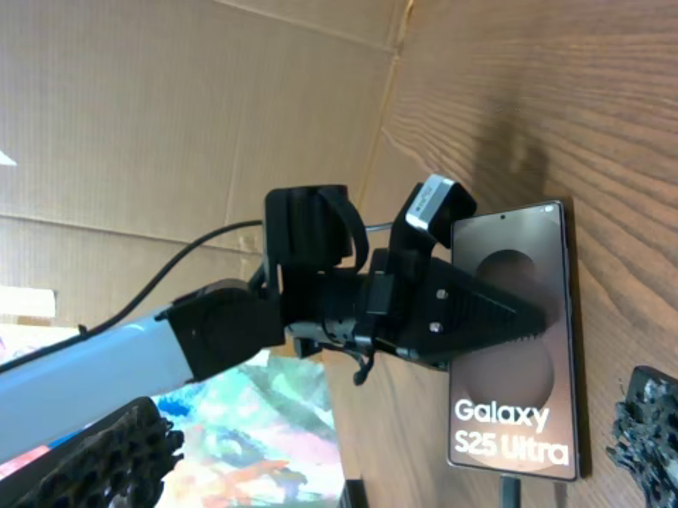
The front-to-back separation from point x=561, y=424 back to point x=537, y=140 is 78 mm.
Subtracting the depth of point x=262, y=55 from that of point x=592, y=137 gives -460 mm.
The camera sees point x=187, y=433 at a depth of 988 mm.
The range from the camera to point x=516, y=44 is 368 mm.
